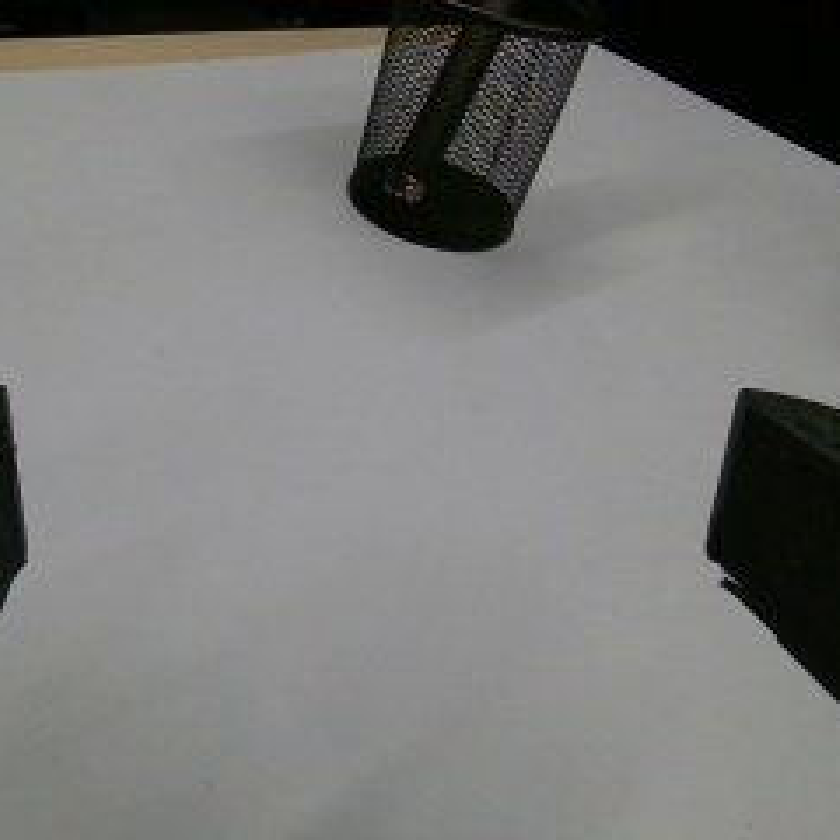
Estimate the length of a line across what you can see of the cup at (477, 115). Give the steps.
Physical size ~ 7.7 cm
Opposite edges: (376, 90), (552, 135)
Size in pixels = sqrt((552 - 376)**2 + (135 - 90)**2) = 182 px
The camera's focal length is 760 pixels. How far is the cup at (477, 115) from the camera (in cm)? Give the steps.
Distance = focal length * physical size / size in pixels = 760 * 7.7 / 182 = 32.2 cm
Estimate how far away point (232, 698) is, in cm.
17.4
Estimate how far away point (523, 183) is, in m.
0.337
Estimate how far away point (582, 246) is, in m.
0.376
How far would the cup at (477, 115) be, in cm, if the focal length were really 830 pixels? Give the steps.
Distance = focal length * physical size / size in pixels = 830 * 7.7 / 182 = 35.1 cm
